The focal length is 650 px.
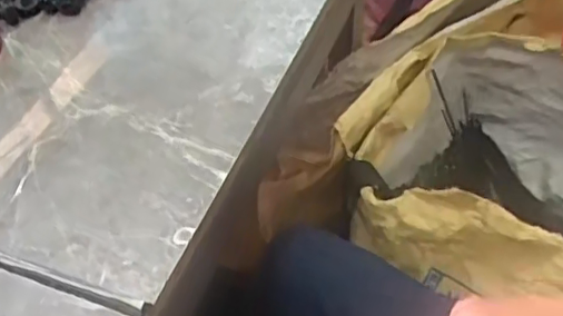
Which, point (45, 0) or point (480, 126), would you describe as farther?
point (480, 126)

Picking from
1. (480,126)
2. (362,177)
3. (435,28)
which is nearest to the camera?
(362,177)

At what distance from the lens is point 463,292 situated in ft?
1.823

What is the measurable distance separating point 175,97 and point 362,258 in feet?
0.650

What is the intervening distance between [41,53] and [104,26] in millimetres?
51

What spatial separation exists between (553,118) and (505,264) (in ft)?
0.854

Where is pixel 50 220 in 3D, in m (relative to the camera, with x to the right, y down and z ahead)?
(-0.132, 0.036, 0.370)

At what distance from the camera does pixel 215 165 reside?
0.392 m

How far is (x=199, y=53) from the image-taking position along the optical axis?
45.4cm

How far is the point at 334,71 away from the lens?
65.1cm

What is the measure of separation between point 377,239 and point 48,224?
11.83 inches

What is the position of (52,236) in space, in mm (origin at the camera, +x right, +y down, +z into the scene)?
(-128, 44, 362)

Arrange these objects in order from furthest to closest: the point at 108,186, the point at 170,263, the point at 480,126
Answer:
the point at 480,126 > the point at 108,186 > the point at 170,263

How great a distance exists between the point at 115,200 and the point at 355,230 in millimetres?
307

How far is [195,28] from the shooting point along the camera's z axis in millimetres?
473

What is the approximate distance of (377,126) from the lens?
61.4cm

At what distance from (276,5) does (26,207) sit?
0.237 metres

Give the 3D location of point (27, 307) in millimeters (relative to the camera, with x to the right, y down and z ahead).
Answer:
(-131, 77, 334)

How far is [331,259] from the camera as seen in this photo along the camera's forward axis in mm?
514

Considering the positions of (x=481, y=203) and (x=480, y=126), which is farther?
(x=480, y=126)

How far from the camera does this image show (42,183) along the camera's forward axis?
1.281ft

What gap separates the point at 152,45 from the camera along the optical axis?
1.524ft

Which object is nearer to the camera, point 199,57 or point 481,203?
point 199,57
